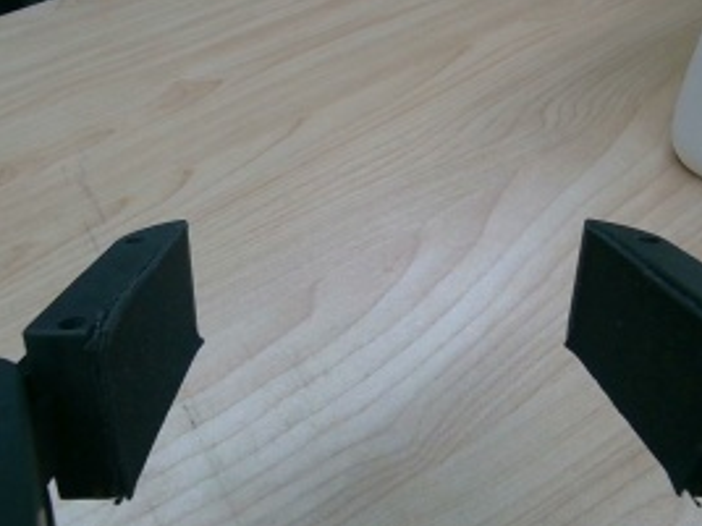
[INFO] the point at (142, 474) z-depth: 18.5 centimetres
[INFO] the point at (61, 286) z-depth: 23.7 centimetres
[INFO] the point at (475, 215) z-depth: 24.7 centimetres
